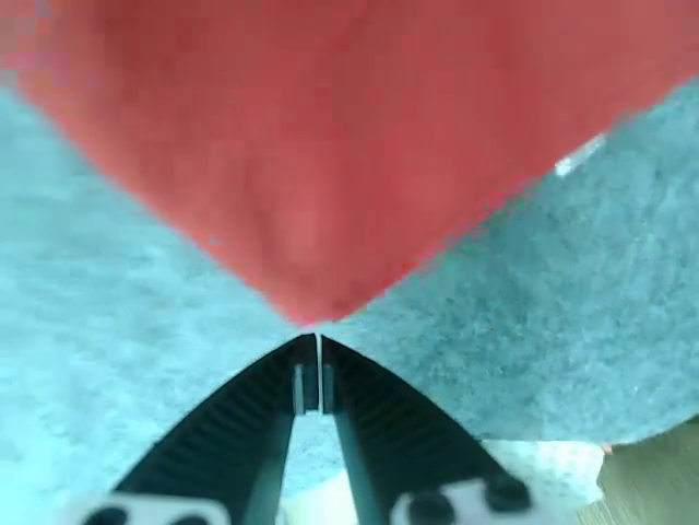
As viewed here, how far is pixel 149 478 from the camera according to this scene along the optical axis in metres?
0.08

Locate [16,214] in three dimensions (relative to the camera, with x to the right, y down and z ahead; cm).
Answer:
(-9.4, -1.4, 14.0)

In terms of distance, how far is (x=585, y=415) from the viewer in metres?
0.20

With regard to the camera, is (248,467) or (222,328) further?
(222,328)

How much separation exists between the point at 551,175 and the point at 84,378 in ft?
0.57

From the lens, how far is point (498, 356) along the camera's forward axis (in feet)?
0.62

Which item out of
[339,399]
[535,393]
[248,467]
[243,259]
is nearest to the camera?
[248,467]

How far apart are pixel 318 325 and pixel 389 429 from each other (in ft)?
0.28

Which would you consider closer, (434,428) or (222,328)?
(434,428)

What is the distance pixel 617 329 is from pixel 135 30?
0.18 m

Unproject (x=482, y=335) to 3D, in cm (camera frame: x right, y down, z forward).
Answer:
(5.1, 2.7, 18.6)

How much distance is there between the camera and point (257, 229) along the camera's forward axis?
148mm

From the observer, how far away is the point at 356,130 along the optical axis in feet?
0.45

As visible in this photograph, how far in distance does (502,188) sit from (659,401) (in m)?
0.12

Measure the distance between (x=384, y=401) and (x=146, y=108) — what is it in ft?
0.31

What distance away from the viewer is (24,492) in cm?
21.1

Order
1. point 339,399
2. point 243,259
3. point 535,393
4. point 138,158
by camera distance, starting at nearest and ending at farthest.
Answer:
point 339,399 → point 138,158 → point 243,259 → point 535,393

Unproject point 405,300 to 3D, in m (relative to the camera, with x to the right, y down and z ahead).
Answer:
(0.021, 0.013, 0.176)

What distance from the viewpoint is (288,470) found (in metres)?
0.22

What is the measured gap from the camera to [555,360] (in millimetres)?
190

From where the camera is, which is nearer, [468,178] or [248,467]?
[248,467]

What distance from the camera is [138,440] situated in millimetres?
200

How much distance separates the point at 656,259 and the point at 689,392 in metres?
0.06
